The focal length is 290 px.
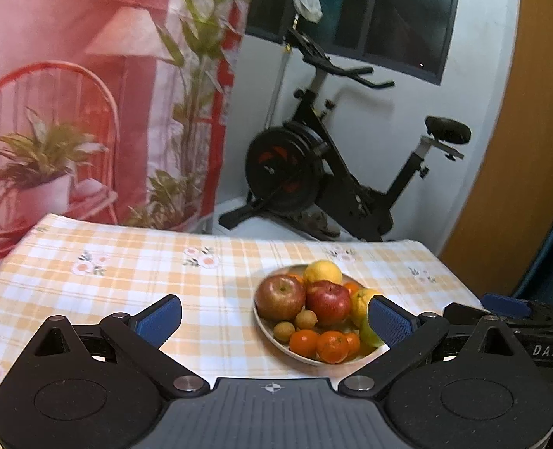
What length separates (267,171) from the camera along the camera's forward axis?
1526 millimetres

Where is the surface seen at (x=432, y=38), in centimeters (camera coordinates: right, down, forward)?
(83.6, -100.0, 114.5)

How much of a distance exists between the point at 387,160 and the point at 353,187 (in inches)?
17.86

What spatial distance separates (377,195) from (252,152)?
718 mm

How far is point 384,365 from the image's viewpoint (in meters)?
0.066

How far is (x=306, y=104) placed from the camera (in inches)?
51.28

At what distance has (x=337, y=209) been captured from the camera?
140.3 cm

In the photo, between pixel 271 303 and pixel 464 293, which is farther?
pixel 464 293

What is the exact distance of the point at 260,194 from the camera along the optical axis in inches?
63.34

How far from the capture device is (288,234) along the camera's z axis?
157.8cm

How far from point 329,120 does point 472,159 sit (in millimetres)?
819

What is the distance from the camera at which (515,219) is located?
675 mm

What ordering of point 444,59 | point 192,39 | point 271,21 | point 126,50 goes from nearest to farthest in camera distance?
point 126,50
point 192,39
point 444,59
point 271,21

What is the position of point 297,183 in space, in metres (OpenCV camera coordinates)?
(0.105, -0.209, 1.459)

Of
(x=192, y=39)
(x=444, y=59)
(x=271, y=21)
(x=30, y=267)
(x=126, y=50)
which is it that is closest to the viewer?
(x=30, y=267)

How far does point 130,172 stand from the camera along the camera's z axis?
70.8cm

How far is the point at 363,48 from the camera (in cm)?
140.0

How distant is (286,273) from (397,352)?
0.388 m

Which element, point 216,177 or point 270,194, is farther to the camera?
point 270,194

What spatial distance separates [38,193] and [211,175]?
67.9 centimetres

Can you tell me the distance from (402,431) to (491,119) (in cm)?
150.9

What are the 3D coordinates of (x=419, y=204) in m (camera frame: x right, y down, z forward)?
(0.756, -0.110, 1.397)

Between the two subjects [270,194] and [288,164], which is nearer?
[288,164]
